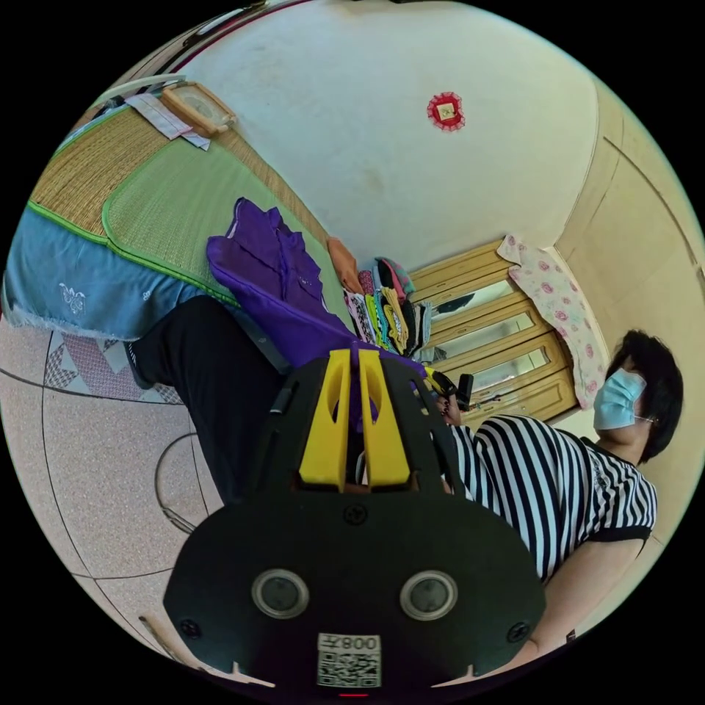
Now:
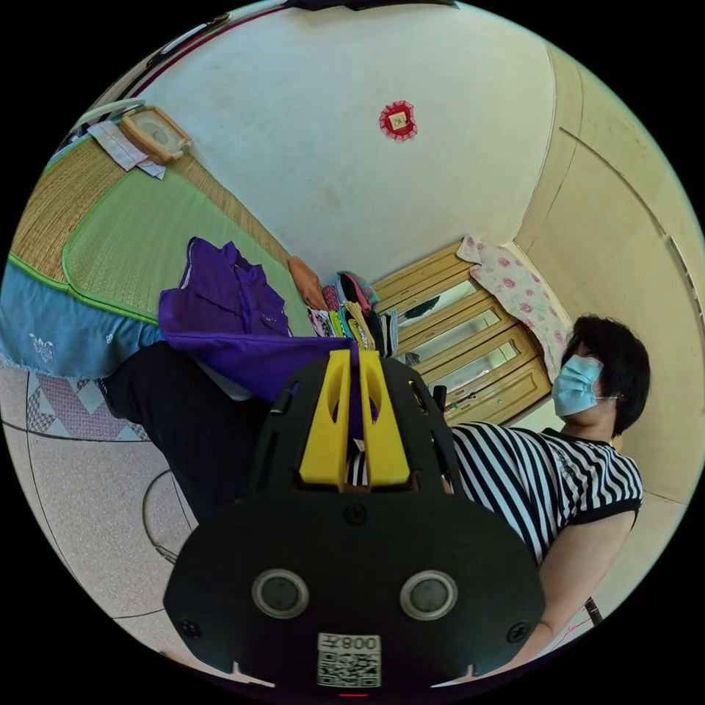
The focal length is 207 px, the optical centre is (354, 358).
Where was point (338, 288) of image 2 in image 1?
[375, 274]
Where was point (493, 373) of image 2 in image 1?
[519, 379]
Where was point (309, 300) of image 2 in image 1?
[346, 282]
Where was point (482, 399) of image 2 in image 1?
[505, 404]
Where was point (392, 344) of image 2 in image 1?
[424, 336]
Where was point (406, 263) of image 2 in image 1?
[445, 255]
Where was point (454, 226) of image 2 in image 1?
[495, 223]
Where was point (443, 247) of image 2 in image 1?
[484, 244]
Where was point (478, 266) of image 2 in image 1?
[517, 266]
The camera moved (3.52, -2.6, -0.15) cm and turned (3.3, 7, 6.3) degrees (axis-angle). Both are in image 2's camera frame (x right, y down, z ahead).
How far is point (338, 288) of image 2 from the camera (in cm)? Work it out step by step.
In image 1: (375, 274)
Lens distortion: small
Without the rotation = (375, 274) rotated by (-3.3, -7, -6.3) degrees = (341, 287)
Parallax in x = 341 − 338 = 3 px, too small to triangulate
Estimated depth ≈ 205.9 cm
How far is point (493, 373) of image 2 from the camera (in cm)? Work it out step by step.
In image 1: (519, 379)
Lens distortion: too large to triangulate
Estimated depth ≈ 186.0 cm
